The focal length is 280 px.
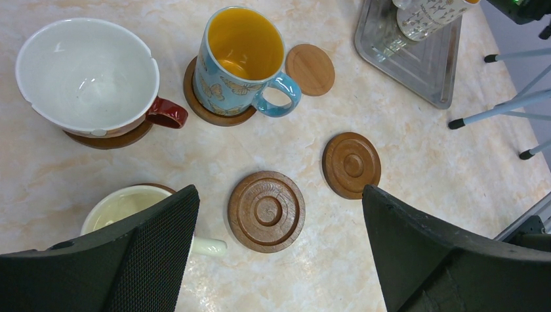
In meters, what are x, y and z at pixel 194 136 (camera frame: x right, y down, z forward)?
(-0.106, -0.025, 0.374)

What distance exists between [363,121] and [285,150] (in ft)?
0.54

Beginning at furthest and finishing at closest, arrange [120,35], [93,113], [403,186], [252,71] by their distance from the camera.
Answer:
[403,186] → [252,71] → [93,113] → [120,35]

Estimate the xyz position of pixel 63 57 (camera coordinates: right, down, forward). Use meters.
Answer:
(-0.208, -0.097, 0.278)

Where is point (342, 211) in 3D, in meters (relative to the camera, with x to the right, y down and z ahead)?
(0.104, 0.087, 0.440)

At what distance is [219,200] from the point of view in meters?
0.37

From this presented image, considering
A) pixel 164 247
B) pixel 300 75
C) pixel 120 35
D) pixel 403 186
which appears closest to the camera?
pixel 164 247

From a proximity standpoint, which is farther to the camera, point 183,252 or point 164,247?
point 183,252

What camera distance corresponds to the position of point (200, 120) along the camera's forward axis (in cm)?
38.1

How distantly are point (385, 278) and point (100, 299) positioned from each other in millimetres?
102

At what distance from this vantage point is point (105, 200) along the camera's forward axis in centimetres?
23.8

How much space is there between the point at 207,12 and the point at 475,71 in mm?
626

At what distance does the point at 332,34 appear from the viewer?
50.3cm

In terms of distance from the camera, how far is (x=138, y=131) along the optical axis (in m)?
0.34

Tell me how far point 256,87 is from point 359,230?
0.29 m

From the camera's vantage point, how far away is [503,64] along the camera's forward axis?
0.71m

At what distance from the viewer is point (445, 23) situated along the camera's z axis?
522 millimetres

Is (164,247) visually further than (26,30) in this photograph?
No

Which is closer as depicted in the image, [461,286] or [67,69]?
[461,286]

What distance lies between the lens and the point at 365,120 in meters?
0.49

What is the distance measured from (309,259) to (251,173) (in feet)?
0.49

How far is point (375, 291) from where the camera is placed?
436 millimetres

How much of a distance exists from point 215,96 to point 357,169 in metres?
0.26
